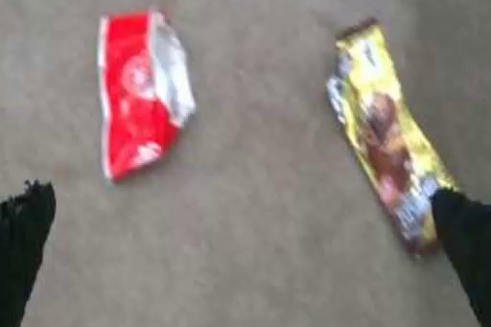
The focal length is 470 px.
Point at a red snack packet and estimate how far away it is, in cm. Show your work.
Location: (140, 91)
Edge pixels: (100, 97), (192, 93)
Size in the image = √((192 - 100)² + (97 - 93)²) = 92 px
Actual size ≈ 9.8 cm
Depth = focal length × actual size / size in the image = 470 × 9.8 / 92 = 50.1 cm
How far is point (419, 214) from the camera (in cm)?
46.5
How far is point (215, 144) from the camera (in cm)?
49.9
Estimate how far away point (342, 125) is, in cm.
51.4
